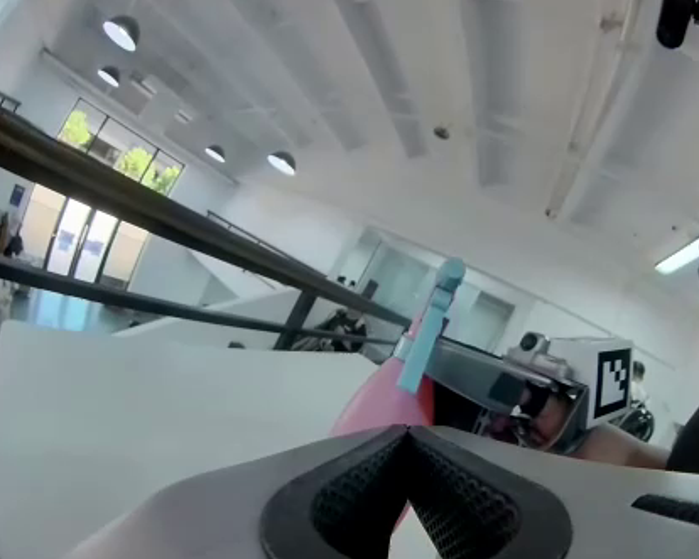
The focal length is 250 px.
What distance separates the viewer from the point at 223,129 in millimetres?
5897

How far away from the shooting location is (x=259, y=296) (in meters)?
2.673

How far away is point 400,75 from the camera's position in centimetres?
302.5

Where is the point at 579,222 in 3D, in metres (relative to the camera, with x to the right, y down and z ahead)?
(3.547, -1.009, 3.000)

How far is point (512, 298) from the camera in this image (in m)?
4.558

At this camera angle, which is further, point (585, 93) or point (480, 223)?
point (480, 223)

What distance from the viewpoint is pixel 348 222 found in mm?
5035

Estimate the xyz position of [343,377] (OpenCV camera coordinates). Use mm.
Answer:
(-29, 355, 895)

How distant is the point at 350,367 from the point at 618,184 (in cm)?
369.9

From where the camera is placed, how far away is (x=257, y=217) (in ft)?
20.248

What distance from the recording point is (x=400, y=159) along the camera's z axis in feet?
15.639

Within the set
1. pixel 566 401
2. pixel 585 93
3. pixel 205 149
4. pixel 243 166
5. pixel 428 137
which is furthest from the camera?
pixel 243 166

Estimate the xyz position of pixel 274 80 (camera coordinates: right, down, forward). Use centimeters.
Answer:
(-147.2, -358.1, 408.0)

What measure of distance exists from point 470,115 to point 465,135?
2.026 ft

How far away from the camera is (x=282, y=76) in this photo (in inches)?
154.13

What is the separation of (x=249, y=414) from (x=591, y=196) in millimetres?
4237

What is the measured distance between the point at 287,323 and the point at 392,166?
4628mm

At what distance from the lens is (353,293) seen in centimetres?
128.4

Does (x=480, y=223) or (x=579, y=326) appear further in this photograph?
(x=480, y=223)

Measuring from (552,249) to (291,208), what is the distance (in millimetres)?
5212

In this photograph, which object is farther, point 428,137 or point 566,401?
point 428,137

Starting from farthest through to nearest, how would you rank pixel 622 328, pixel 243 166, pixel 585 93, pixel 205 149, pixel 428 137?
pixel 243 166 > pixel 205 149 > pixel 428 137 > pixel 622 328 > pixel 585 93

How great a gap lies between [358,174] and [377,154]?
0.574 metres
